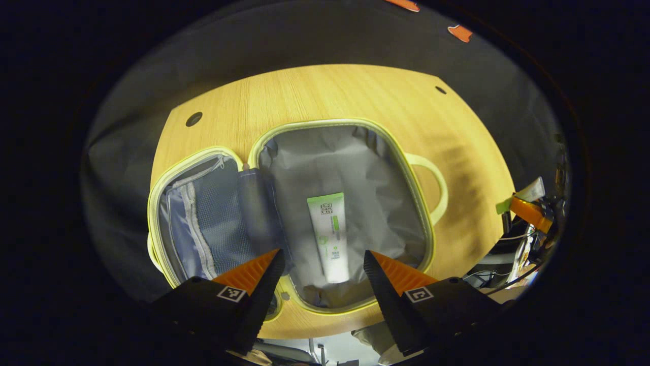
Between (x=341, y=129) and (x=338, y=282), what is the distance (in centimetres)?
29.0

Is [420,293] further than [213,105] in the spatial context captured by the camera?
No

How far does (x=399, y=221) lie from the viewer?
255mm

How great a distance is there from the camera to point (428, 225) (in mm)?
205

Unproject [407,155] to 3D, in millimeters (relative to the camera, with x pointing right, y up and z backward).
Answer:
(185, 77, -324)

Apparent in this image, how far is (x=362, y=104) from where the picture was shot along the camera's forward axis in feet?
1.180

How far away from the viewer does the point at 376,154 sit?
291 millimetres

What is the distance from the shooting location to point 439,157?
1.089 ft

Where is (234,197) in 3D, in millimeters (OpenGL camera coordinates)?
(-138, -21, -224)

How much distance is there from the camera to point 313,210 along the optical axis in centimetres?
25.8

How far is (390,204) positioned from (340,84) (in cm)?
38.9

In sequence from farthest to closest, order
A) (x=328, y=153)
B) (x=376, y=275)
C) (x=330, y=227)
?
(x=328, y=153)
(x=330, y=227)
(x=376, y=275)

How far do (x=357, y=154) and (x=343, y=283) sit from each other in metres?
0.268

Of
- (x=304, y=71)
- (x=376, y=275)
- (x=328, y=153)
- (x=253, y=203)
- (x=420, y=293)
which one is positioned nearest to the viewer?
(x=420, y=293)

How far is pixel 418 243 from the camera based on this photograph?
21.8 centimetres

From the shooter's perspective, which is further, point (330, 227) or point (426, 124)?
point (426, 124)

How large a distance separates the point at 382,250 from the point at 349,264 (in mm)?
64

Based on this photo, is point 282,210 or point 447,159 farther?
point 447,159

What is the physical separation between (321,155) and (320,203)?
10.3cm

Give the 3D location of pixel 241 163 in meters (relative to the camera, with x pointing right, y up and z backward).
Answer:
(-0.118, 0.036, -0.211)

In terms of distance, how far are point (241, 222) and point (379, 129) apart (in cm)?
27.9

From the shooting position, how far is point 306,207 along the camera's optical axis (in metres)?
0.267

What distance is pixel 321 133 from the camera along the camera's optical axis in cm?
26.7
